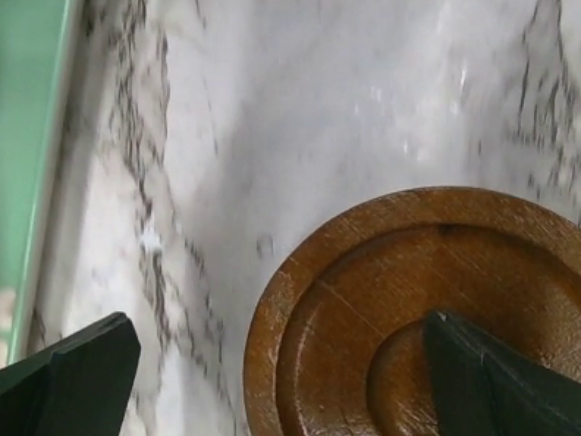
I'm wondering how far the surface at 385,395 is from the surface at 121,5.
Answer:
About 13.7 cm
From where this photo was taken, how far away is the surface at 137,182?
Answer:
About 17.9 cm
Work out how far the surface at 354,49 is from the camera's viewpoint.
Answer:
About 15.7 cm
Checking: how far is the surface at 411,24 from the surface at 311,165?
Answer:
About 4.5 cm
